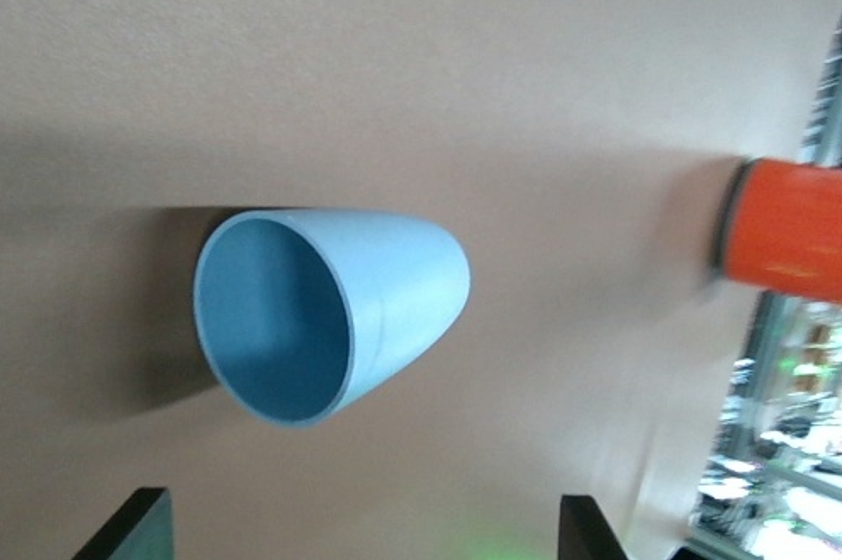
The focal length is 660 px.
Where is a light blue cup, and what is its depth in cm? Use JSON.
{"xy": [318, 301], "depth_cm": 30.0}
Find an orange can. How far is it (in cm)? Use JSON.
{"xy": [807, 231], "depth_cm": 83.6}
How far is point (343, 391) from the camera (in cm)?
22.1
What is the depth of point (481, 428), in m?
0.49
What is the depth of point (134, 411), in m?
0.25
